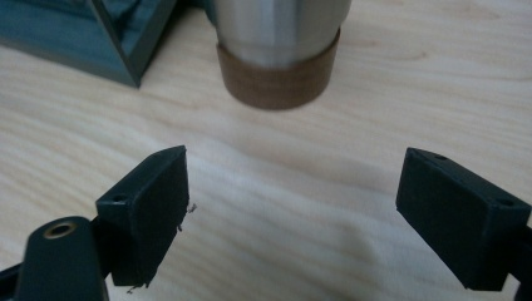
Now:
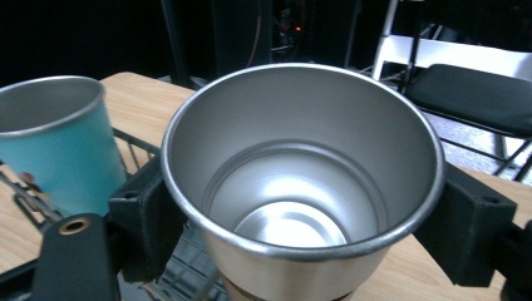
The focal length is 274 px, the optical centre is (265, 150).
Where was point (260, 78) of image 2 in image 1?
out of view
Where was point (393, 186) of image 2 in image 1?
out of view
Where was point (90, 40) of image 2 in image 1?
out of view
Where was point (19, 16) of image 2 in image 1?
out of view
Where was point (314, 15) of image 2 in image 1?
out of view
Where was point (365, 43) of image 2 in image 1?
out of view
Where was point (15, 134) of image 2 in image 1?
out of view
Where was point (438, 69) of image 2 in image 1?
out of view
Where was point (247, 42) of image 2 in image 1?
out of view
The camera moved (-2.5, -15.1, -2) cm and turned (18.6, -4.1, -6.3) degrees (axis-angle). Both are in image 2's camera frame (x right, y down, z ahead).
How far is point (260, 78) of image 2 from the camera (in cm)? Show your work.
Match in image 1: out of view, so can't triangulate
Estimated depth ≈ 9.6 cm
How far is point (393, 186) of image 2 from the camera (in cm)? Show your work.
Match in image 1: out of view, so can't triangulate
Estimated depth ≈ 9.1 cm
